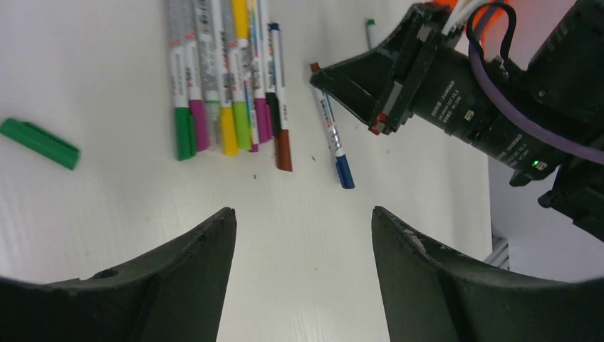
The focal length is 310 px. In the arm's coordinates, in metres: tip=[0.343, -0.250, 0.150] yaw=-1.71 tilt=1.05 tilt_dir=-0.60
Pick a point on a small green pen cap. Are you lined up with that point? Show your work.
Small green pen cap: at (23, 132)
Going straight down, the gripper lands at: (200, 195)
Error right in the picture ~ -0.109 m
Error up in the picture ~ 0.043 m
Picture right, in the arm's axes = (cos(yaw), sin(yaw)) = (cos(-1.71), sin(-1.71)) = (-0.139, -0.990)
Picture up, in the arm's axes = (-sin(yaw), cos(yaw)) = (0.990, -0.139)
Move = error right * picture right + error up * picture up = -0.109 * (-0.139, -0.990) + 0.043 * (0.990, -0.139) = (0.058, 0.102) m
Target = tip + move = (0.343, -0.250) + (0.058, 0.102) = (0.401, -0.148) m
Distance to move = sqrt(0.058**2 + 0.102**2) = 0.117 m
Lined up (within 0.02 m)? 0.117 >= 0.02, so no
